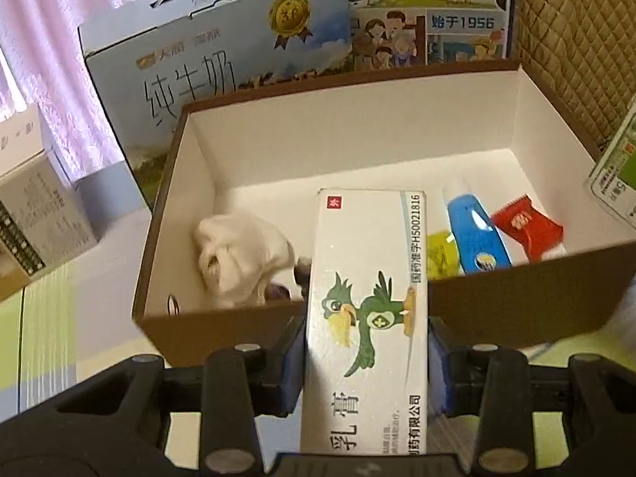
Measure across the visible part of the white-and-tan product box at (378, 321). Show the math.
Actual size ≈ 3.9 cm
Edge pixels: (307, 320), (426, 323)
Apparent size = √((426 - 307)² + (323 - 320)²) = 119 px
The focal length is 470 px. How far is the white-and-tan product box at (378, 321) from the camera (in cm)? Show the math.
Depth = focal length × actual size / apparent size = 470 × 3.9 / 119 = 15.4 cm
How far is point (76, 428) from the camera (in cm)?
6.0
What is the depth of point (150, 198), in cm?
47.0
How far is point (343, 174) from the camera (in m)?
0.516
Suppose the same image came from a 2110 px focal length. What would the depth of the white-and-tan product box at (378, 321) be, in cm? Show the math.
Depth = focal length × actual size / apparent size = 2110 × 3.9 / 119 = 69.2 cm
